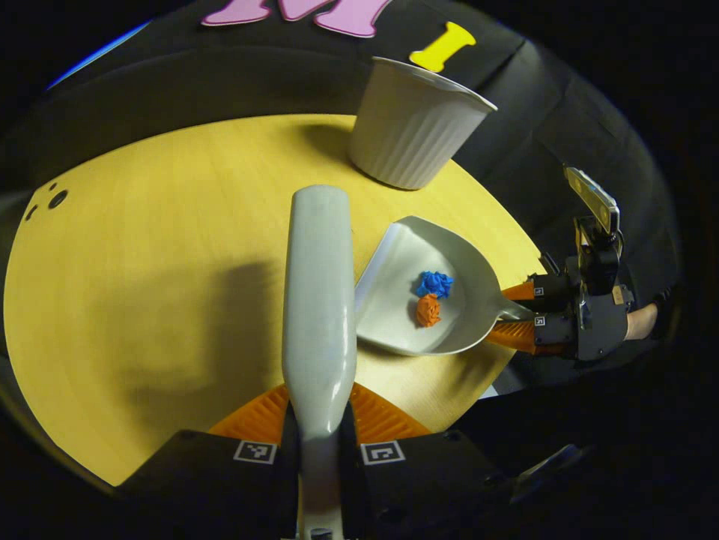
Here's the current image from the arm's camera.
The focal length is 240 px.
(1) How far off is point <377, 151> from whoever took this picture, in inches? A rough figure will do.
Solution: Somewhere near 13 inches.
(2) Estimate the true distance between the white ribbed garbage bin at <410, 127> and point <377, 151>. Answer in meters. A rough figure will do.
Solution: Close to 0.07 meters.
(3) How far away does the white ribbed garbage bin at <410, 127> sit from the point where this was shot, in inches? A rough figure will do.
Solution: Roughly 11 inches.
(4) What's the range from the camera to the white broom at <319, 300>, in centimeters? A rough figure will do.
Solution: The white broom at <319, 300> sits about 11 centimeters away.
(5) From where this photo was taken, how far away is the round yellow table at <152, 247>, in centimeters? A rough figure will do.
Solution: The round yellow table at <152, 247> sits about 19 centimeters away.
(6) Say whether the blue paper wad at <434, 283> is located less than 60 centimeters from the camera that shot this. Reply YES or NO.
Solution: YES
